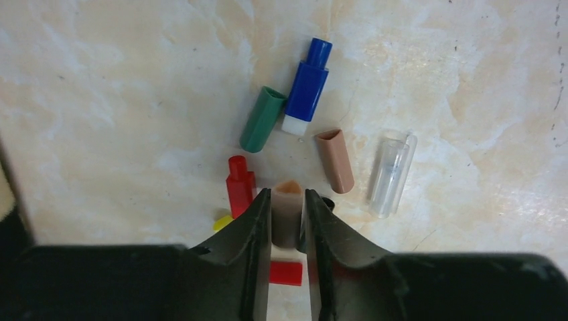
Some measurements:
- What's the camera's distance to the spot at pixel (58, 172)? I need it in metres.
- 0.169 metres
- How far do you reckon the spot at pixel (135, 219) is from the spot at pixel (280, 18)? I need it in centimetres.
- 14.4 centimetres
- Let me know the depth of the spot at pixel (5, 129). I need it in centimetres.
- 15.9 centimetres
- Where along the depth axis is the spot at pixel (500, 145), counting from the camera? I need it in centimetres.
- 13.6 centimetres
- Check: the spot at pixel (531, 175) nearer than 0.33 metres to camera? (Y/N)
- Y
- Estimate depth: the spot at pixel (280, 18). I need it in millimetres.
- 122 millimetres
